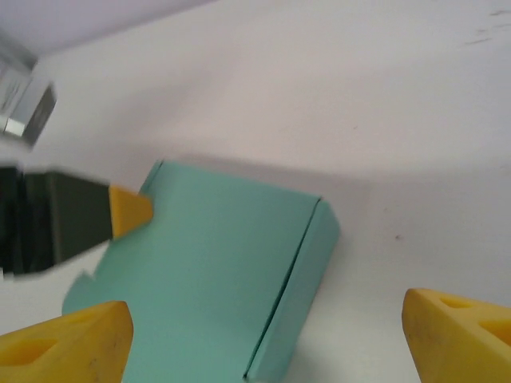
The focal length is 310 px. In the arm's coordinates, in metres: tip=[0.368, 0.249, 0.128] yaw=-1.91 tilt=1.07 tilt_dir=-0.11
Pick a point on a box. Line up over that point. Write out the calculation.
Box: at (217, 279)
Spot straight below the gripper: (334, 347)
Offset right in the image ≈ -0.052 m
Offset up in the image ≈ 0.033 m
Image right, in the arm's axes = (cos(yaw), sin(yaw)) = (cos(-1.91), sin(-1.91)) = (-0.333, -0.943)
Image up, in the arm's axes = (-sin(yaw), cos(yaw)) = (0.943, -0.333)
Move = offset right · image right + offset up · image up = -0.052 · (-0.333, -0.943) + 0.033 · (0.943, -0.333) = (0.048, 0.038) m
New position = tip + move = (0.368, 0.249) + (0.048, 0.038) = (0.416, 0.287) m
Distance to move = √(0.048² + 0.038²) = 0.061 m
Lined up to begin with (within 0.02 m)? 0.061 ≥ 0.02, so no
